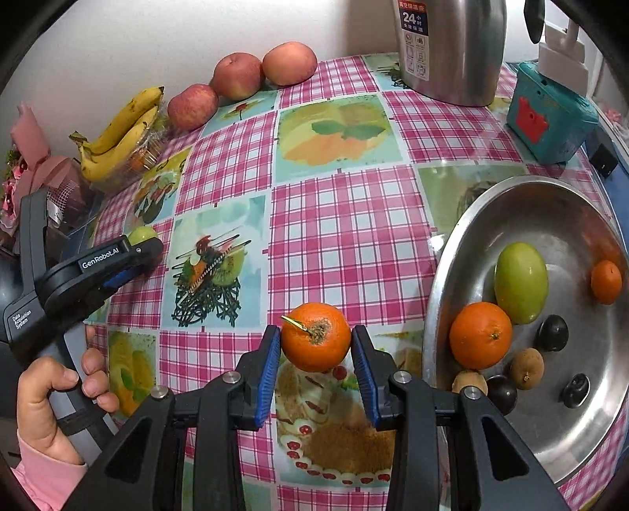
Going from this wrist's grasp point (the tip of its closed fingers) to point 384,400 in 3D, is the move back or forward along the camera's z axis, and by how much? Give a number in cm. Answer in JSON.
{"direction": "back", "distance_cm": 6.0}

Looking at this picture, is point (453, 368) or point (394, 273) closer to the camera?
point (453, 368)

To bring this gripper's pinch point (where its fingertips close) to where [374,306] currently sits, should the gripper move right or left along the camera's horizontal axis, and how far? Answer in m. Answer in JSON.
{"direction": "right", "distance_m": 0.038}

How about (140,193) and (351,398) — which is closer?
(351,398)

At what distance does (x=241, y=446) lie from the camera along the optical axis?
0.14 meters

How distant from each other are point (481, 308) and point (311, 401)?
0.12 metres

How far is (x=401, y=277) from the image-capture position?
15.4 centimetres

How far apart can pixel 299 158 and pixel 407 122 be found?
0.11 metres

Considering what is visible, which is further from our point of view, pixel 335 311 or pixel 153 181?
pixel 153 181

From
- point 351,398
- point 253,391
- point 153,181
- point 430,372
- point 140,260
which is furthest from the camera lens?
point 153,181

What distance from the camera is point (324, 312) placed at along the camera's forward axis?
0.387 ft

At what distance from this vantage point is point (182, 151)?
0.910ft

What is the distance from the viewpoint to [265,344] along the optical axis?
0.10m

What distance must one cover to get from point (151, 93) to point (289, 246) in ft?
1.12

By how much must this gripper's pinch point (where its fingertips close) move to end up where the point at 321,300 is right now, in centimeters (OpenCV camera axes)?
(0.4, -1.6, 3.5)

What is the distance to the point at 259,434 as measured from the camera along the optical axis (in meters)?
0.15

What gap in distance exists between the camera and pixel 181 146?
29.0 cm

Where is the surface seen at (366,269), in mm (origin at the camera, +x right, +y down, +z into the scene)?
(36, -1, 162)

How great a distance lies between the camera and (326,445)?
0.13 metres

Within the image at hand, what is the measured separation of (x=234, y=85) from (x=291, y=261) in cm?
27.6

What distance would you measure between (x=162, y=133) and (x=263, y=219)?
0.28 meters

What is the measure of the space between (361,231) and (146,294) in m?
0.23

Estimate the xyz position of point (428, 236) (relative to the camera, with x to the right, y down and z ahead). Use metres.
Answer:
(0.081, -0.024, 0.156)

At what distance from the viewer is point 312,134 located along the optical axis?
0.694 feet

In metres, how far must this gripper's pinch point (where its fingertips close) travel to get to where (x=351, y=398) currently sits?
0.05

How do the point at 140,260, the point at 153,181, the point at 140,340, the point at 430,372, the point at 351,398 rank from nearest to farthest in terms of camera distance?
the point at 430,372
the point at 351,398
the point at 140,260
the point at 140,340
the point at 153,181

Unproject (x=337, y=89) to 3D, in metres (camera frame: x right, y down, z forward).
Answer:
(0.028, -0.220, 0.231)
